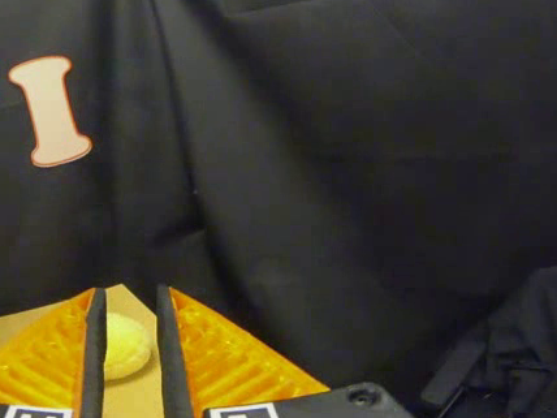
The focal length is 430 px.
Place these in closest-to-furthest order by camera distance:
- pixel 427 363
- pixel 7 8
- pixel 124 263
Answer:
1. pixel 7 8
2. pixel 427 363
3. pixel 124 263

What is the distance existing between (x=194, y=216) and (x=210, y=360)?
1.049 meters

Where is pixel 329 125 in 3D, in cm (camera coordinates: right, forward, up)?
(11.3, 86.5, 19.1)

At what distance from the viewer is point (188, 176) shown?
1089 mm

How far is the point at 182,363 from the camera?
96mm

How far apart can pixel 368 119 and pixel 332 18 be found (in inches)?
9.36

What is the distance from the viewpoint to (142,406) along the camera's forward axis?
0.615 m

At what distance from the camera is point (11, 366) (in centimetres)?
8.3

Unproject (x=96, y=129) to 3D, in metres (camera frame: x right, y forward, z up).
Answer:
(-0.461, 0.969, 0.226)

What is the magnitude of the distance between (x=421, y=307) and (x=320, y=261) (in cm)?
28.1

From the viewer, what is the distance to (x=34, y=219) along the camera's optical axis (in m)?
0.885

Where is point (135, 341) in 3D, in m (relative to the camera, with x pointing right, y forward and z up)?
(-0.230, 0.689, -0.280)

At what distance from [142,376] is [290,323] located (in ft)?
1.566

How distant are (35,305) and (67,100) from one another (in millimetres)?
621

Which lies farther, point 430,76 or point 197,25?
point 197,25

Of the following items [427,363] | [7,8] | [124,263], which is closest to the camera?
[7,8]

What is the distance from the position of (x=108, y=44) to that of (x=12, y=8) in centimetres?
28.5

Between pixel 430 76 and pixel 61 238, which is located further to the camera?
pixel 61 238

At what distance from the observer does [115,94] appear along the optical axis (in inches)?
38.30

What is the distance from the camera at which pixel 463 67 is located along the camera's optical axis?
691 millimetres

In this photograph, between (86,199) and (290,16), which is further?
(86,199)

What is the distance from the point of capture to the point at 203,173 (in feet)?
3.399

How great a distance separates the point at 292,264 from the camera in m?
1.029
